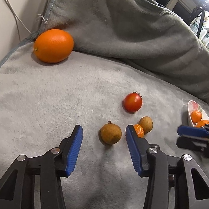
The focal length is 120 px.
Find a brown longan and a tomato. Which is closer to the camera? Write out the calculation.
Brown longan: at (110, 132), depth ≈ 13.7 cm
Tomato: at (132, 102), depth ≈ 19.1 cm
Depths: 13.7 < 19.1
Closer to the camera: brown longan
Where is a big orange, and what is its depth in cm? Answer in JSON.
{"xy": [53, 46], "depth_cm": 16.9}
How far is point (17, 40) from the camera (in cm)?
18.6
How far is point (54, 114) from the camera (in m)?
0.14
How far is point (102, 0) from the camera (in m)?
0.20
